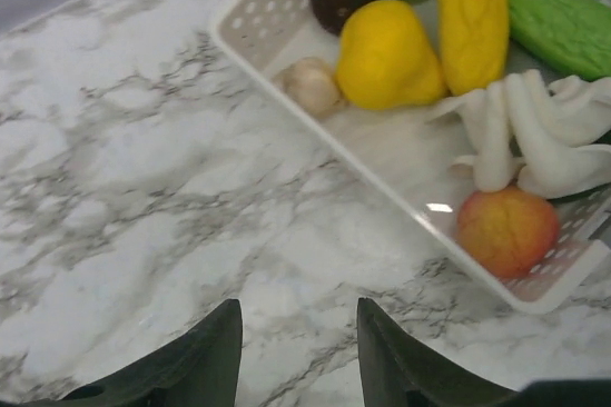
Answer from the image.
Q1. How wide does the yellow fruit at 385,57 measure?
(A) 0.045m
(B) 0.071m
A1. (B)

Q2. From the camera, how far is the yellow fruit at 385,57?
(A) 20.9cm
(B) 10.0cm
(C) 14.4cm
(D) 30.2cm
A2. (D)

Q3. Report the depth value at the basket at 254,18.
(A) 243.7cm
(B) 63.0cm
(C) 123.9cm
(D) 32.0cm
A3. (D)

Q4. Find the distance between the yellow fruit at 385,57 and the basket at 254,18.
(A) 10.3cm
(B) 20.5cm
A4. (A)

